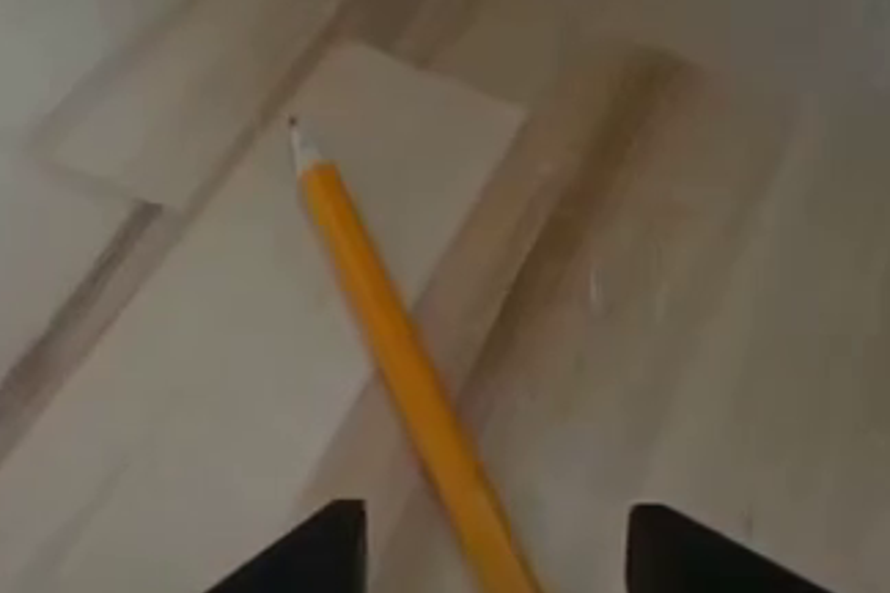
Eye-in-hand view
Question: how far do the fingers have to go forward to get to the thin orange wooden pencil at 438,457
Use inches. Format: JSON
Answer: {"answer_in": 1.1}

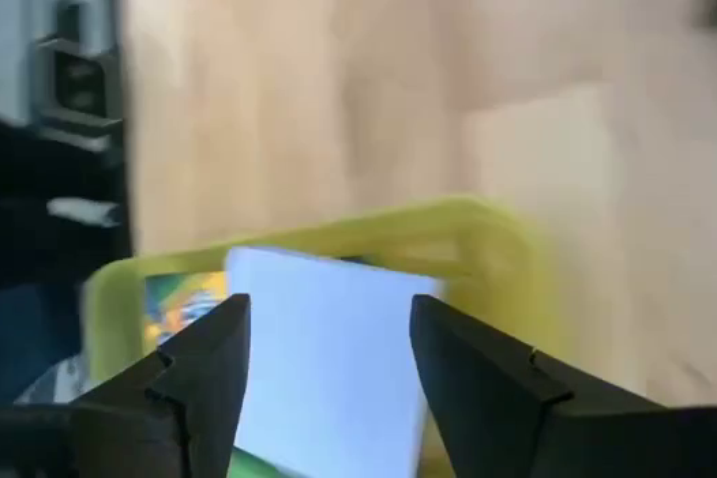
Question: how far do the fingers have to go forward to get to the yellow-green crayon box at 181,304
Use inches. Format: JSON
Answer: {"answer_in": 3.6}

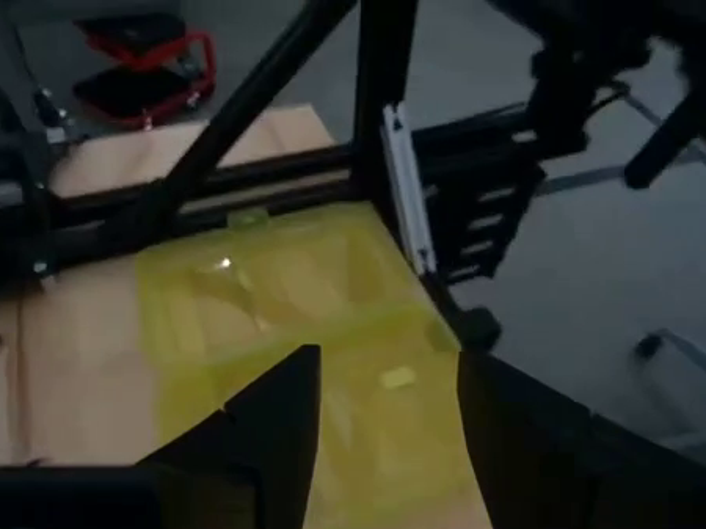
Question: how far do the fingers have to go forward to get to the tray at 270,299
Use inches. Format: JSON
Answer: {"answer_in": 11.9}

